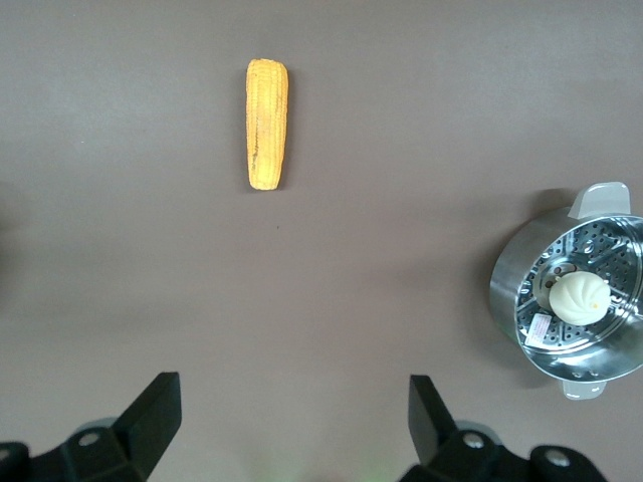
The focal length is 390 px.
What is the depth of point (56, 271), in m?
0.545
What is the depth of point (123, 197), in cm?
52.2
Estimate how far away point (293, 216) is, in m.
0.540
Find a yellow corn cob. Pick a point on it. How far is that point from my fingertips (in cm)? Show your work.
Where the fingertips would meet: pixel (298, 384), depth ≈ 16.4 cm
Yellow corn cob: pixel (266, 79), depth ≈ 44.6 cm
Forward = object depth − fingertip depth = 44.6 − 16.4 = 28.2 cm
Right of the fingertips ≈ -5.5 cm
Down from the fingertips ≈ -24.7 cm
Straight-line distance = √(forward² + right² + down²) = √(28.2² + (-5.5)² + (-24.7)²) = 37.9 cm
